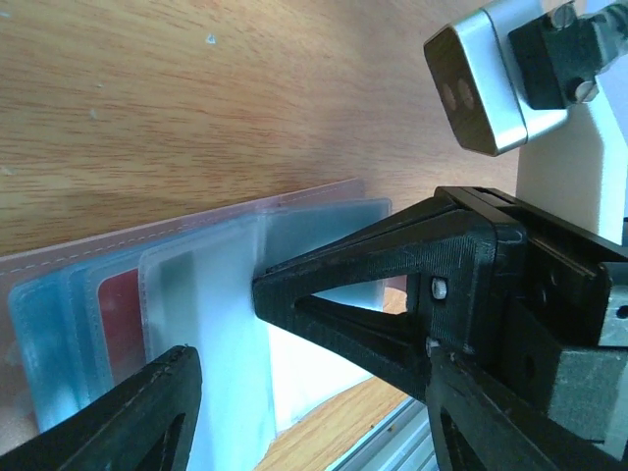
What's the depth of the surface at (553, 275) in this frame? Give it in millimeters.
~98 millimeters
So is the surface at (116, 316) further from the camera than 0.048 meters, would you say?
Yes
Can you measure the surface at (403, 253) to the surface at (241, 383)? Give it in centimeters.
~7.5 centimeters
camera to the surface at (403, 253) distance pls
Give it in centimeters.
~11.4 centimeters
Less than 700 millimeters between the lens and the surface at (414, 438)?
Yes
